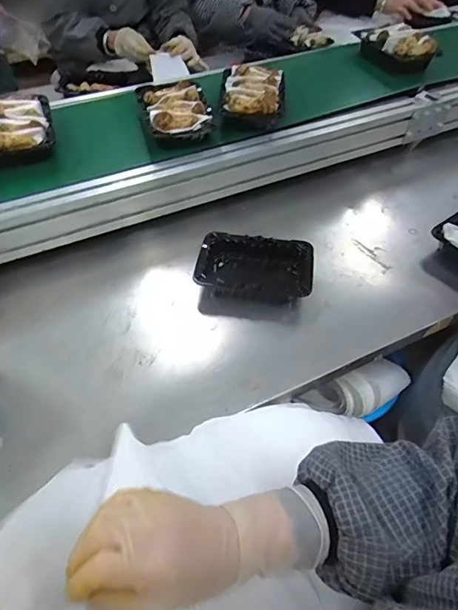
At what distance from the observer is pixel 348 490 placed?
35.4 centimetres

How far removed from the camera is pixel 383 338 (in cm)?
68.4

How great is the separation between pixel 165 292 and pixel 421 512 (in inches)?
19.02

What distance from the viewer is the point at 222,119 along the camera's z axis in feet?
2.695

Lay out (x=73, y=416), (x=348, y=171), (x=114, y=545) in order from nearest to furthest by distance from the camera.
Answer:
(x=114, y=545) < (x=73, y=416) < (x=348, y=171)

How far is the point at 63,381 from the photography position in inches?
24.19

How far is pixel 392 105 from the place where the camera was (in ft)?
3.055

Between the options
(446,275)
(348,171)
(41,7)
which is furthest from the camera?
(41,7)

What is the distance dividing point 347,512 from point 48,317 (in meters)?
0.556

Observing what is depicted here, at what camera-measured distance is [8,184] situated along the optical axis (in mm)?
747

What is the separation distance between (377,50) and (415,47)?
0.294 feet

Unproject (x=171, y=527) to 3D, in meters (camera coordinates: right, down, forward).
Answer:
(-0.041, 0.159, 0.309)

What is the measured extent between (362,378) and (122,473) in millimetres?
518

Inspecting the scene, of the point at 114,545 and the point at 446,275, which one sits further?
the point at 446,275

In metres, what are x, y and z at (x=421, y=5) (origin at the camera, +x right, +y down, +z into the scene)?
(0.782, -1.214, 1.727)

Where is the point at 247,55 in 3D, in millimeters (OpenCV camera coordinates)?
(64, -862, 1466)

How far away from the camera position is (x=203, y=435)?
0.540 meters

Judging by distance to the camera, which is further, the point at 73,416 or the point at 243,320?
the point at 243,320

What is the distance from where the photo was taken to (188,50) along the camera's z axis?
1314mm

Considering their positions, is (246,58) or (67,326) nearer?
(67,326)

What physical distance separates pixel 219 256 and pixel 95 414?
1.132 feet

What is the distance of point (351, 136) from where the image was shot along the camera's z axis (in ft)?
2.976

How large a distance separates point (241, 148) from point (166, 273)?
0.279 m
